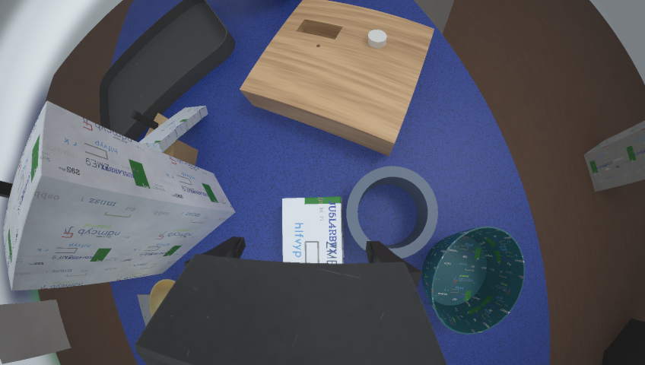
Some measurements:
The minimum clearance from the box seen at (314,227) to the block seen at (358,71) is 7.5 cm.
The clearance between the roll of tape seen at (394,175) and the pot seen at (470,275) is 1.5 cm.
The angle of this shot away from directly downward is 13 deg.
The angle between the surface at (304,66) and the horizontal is 0 deg.
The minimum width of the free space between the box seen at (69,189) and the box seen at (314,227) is 8.1 cm.
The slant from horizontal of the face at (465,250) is 0 deg.
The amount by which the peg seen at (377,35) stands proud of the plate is 1.2 cm.
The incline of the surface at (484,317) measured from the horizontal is 84 deg.
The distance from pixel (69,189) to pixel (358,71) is 30.9 cm.
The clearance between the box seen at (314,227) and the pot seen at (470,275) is 9.1 cm.
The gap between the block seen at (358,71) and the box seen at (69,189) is 11.8 cm.
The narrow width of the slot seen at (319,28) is 2.8 cm.
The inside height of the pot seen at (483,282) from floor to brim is 7.2 cm.
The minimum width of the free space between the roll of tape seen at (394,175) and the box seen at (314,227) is 0.6 cm.
